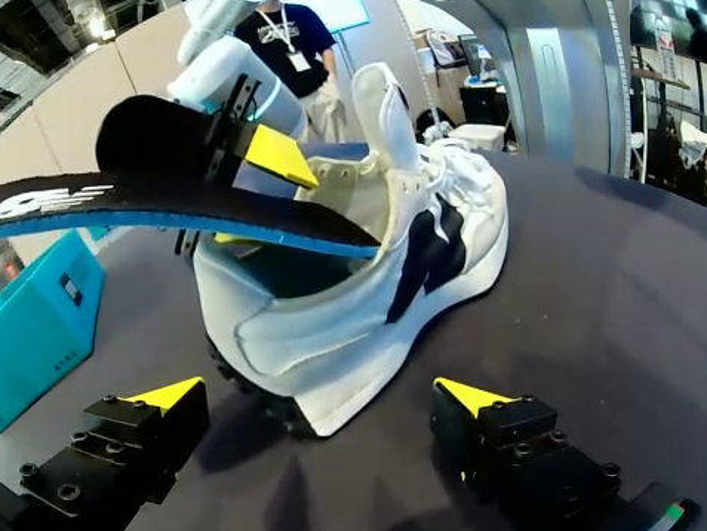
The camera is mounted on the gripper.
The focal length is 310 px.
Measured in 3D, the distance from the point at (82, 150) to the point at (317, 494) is 249.3 cm.
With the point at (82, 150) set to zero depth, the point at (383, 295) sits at -131.4 cm.
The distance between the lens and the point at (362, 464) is 15.0 cm.
